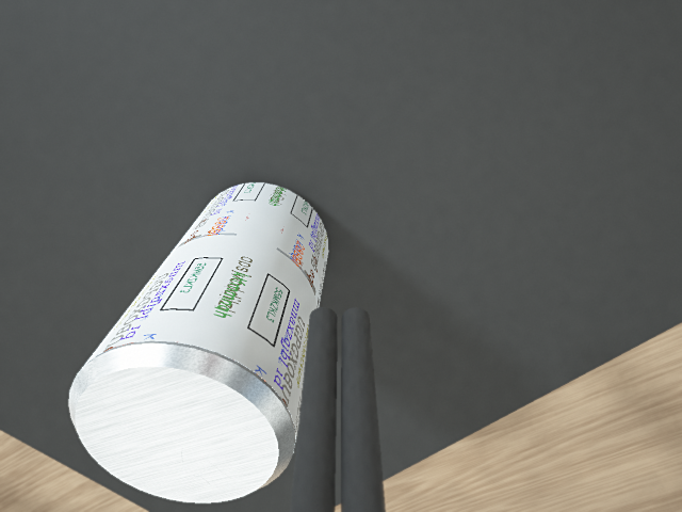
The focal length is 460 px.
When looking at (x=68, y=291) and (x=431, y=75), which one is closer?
(x=431, y=75)

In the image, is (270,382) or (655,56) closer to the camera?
(270,382)

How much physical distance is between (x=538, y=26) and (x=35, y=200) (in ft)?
0.808

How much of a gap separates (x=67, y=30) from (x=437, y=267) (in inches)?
7.78

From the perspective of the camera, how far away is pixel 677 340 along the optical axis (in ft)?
0.835

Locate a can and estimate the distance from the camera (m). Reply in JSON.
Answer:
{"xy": [210, 354], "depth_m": 0.118}

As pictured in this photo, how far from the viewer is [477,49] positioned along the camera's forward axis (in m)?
0.185

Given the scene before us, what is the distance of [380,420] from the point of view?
298mm

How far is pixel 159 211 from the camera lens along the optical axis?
231 mm

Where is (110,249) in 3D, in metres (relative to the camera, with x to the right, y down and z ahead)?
(-0.123, -0.004, 0.244)

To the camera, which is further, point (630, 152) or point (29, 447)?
point (29, 447)

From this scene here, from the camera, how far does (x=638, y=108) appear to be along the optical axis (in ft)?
0.631

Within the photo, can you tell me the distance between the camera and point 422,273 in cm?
24.0

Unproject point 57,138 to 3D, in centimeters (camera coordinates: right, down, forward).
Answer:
(-13.3, -5.5, 21.5)

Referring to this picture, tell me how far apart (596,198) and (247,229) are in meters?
0.160

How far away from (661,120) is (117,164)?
0.245 m

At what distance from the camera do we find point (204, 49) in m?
0.191

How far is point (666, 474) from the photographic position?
1.019 ft
